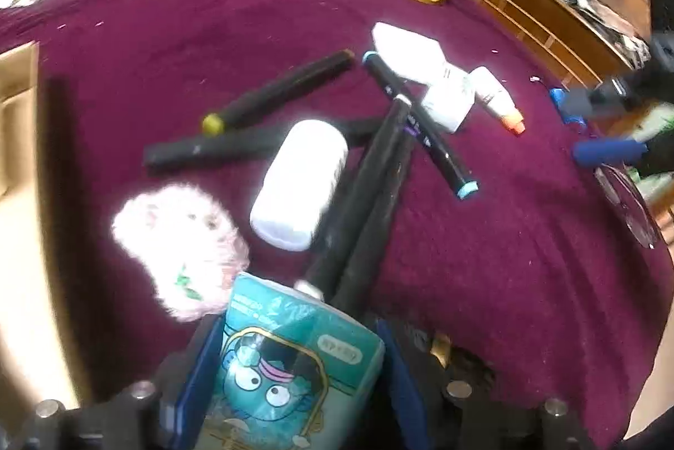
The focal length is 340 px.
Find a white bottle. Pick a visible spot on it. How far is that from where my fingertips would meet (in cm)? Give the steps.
Where the fingertips would meet: pixel (300, 321), depth ≈ 13.1 cm
White bottle: pixel (302, 180), depth ≈ 15.2 cm
Forward = object depth − fingertip depth = 15.2 − 13.1 = 2.1 cm
Right of the fingertips ≈ 0.1 cm
Down from the fingertips ≈ -5.8 cm
Straight-line distance = √(forward² + right² + down²) = √(2.1² + 0.1² + (-5.8)²) = 6.2 cm
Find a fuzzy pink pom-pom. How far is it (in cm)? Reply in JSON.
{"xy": [185, 242], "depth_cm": 15.6}
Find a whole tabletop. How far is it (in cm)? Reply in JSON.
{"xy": [202, 24], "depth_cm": 25.5}
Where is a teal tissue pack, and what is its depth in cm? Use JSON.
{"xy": [286, 392], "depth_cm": 9.4}
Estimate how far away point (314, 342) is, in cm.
9.9
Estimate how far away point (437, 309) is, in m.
0.164
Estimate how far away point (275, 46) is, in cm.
25.3
